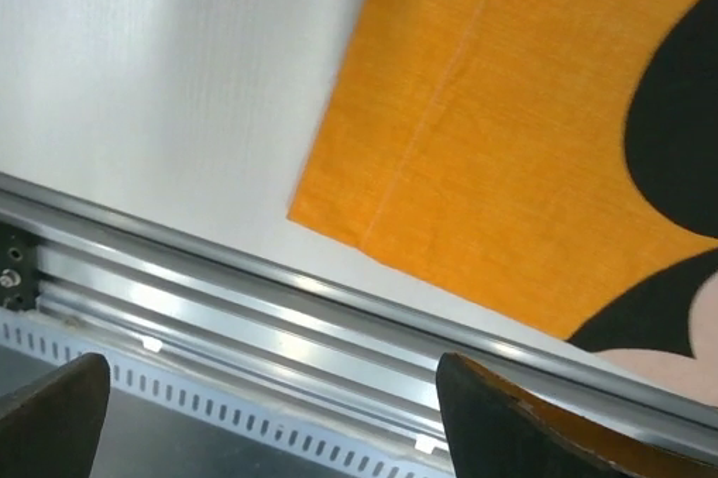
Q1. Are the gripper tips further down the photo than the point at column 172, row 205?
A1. Yes

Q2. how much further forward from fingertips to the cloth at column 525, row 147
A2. 134 millimetres

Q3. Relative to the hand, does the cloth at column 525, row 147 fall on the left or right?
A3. Right

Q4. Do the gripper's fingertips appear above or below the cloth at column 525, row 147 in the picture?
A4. Below

